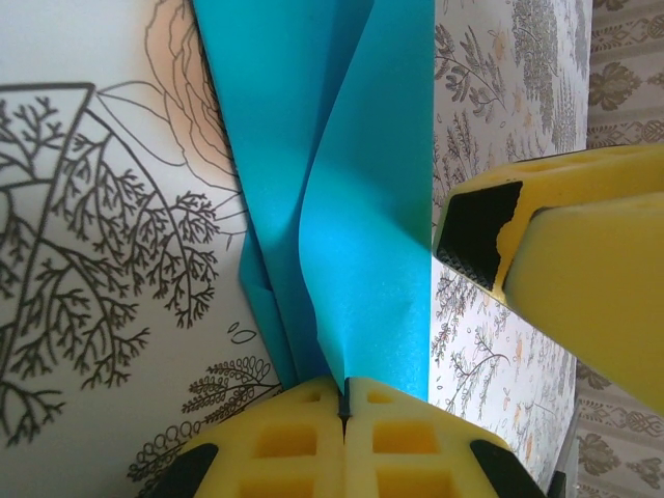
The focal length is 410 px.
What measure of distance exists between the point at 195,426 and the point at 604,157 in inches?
4.22

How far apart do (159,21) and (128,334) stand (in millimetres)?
50

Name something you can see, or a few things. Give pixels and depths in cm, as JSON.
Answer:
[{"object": "paper plane", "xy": [353, 208], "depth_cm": 9.0}]

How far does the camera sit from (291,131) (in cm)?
8.1

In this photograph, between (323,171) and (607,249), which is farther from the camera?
(323,171)

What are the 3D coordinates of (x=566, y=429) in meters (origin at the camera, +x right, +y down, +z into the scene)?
(0.307, 0.238, 0.530)

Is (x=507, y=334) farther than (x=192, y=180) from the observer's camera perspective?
Yes

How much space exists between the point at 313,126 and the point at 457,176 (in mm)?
102

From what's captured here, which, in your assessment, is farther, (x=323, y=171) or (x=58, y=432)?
(x=323, y=171)

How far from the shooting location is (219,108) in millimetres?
73

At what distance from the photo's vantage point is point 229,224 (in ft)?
0.251

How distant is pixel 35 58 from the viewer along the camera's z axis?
0.167ft

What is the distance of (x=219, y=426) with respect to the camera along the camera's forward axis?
0.068 meters

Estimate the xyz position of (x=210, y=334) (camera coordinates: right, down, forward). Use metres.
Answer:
(-0.023, 0.016, 0.074)

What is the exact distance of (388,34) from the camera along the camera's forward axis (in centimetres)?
9.2

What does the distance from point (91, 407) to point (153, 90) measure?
49 mm

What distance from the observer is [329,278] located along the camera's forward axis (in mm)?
88

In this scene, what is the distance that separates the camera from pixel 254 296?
0.082 metres
